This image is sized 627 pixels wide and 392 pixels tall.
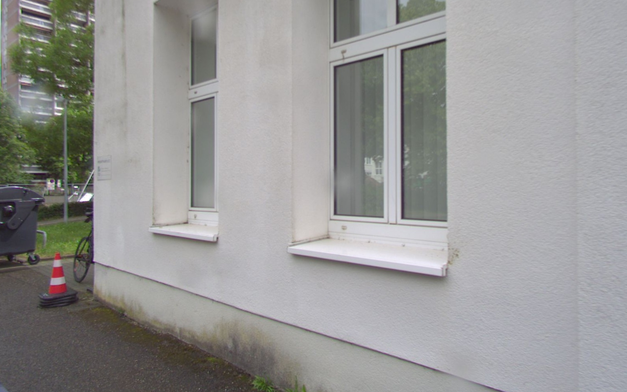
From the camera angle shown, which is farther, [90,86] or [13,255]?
[90,86]

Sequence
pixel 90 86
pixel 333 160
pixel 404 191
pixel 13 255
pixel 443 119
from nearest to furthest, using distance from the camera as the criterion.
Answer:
pixel 404 191 < pixel 443 119 < pixel 333 160 < pixel 13 255 < pixel 90 86

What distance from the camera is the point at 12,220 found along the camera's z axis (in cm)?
738

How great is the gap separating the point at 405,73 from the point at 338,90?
23.4 inches

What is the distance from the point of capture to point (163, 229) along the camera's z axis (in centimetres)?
428

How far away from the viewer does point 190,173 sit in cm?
447

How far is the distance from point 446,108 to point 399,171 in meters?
0.65

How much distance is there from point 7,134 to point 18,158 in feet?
13.7

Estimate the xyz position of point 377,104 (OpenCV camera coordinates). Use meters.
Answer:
(0.54, -0.75, 3.45)

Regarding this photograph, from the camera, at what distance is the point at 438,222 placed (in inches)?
118

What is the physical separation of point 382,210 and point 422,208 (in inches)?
14.4

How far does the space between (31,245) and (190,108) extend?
5.38m

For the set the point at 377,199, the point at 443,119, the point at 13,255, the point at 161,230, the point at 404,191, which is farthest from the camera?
the point at 13,255

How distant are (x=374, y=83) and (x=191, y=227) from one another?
240 centimetres

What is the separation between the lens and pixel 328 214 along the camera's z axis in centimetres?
306

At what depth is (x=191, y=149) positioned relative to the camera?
4.47 m

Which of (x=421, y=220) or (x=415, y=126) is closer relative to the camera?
(x=421, y=220)

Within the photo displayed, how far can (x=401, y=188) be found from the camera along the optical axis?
2.75m

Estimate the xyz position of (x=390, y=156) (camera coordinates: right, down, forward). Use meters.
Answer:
(0.64, -0.32, 3.40)

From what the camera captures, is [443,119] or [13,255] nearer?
[443,119]

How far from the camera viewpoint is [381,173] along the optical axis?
3454mm

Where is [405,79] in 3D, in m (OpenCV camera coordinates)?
(0.74, -0.92, 3.31)

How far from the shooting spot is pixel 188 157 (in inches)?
176
